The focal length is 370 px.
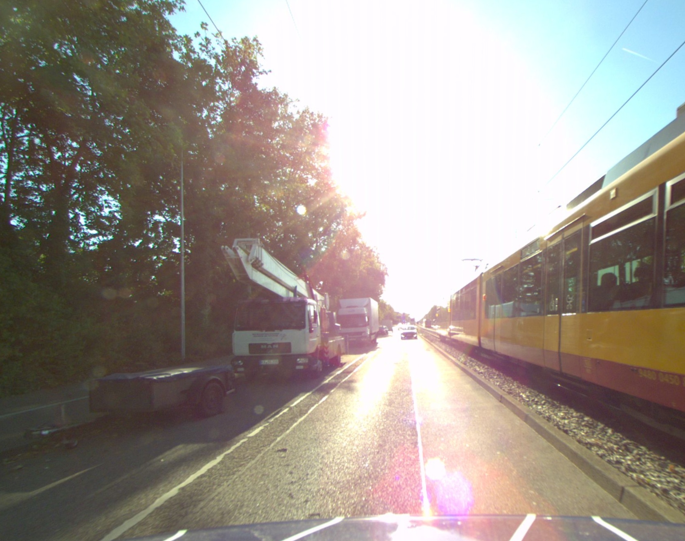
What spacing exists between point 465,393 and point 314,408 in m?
3.43

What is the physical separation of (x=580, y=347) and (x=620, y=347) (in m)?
1.08

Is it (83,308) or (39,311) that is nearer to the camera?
(39,311)

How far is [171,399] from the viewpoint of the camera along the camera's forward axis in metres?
6.30

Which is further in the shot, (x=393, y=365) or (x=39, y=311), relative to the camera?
(x=393, y=365)

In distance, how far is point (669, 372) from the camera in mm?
3098

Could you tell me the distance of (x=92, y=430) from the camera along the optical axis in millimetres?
5710

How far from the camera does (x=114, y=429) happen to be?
5.90 meters

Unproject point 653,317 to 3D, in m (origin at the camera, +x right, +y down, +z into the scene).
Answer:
(3.31, 0.46, 3.42)

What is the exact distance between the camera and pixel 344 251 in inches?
1915

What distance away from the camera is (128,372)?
41.4 ft

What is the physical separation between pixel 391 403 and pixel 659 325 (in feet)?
17.1

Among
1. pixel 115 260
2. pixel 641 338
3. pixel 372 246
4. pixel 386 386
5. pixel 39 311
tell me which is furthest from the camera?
pixel 372 246

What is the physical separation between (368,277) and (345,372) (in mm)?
51864

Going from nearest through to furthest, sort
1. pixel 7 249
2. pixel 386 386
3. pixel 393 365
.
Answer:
1. pixel 386 386
2. pixel 7 249
3. pixel 393 365

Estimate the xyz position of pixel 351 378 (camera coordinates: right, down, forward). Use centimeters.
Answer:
(35, 338, 1139)

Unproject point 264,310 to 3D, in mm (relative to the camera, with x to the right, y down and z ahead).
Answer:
(-2086, 1176, 11021)

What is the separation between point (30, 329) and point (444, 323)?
2191 centimetres

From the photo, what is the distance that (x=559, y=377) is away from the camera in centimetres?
576

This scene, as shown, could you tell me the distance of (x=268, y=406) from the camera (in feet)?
26.5

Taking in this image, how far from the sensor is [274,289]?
427 inches

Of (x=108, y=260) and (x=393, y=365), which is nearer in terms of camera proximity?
(x=393, y=365)

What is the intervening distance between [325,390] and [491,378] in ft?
15.1
